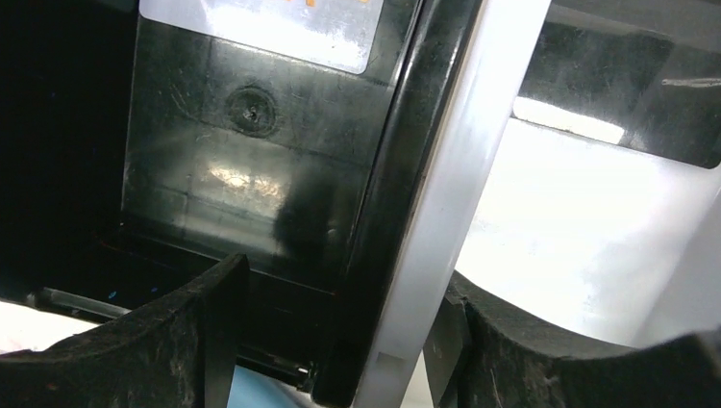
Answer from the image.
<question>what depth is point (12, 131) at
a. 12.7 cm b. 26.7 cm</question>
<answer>a.</answer>
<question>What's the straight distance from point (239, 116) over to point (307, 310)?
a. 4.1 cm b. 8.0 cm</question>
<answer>b.</answer>
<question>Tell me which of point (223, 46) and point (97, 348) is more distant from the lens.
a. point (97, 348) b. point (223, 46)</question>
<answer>b.</answer>
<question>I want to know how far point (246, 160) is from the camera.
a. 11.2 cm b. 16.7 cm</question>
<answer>b.</answer>
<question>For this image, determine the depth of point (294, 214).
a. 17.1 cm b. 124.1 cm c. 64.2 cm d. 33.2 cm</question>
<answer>a.</answer>
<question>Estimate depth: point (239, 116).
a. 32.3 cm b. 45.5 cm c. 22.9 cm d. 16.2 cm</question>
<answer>d.</answer>
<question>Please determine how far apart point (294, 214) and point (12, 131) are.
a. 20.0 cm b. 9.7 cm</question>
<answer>b.</answer>
